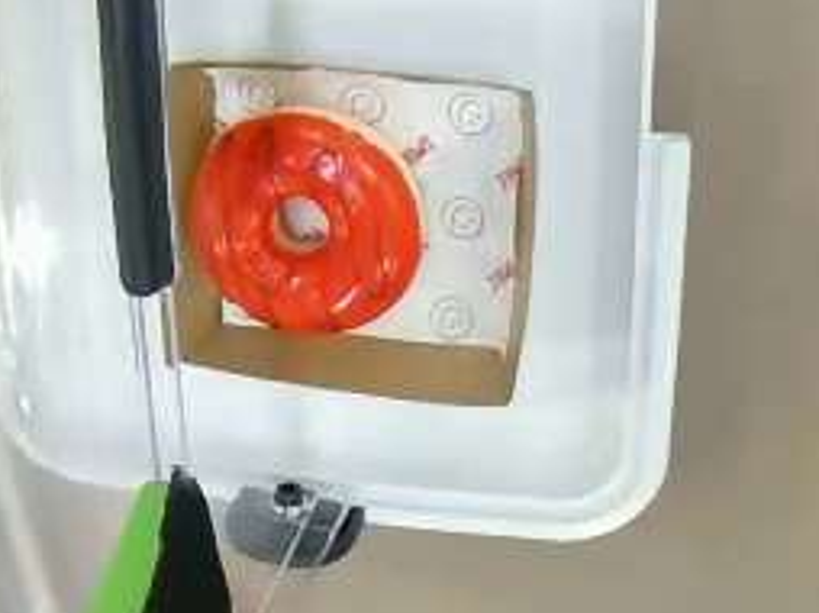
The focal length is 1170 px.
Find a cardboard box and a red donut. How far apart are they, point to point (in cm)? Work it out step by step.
Cardboard box: at (382, 366), depth ≈ 47.4 cm
Red donut: at (340, 282), depth ≈ 45.0 cm
Difference in the image plane ≈ 4.1 cm
Depth difference = 47.4 - 45.0 = 2.4 cm
Straight-line distance = √(difference in the image plane² + depth difference²) = √(4.1² + 2.4²) = 4.8 cm
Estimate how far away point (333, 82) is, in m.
0.445
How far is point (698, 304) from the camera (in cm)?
46.7
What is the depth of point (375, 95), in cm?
44.8
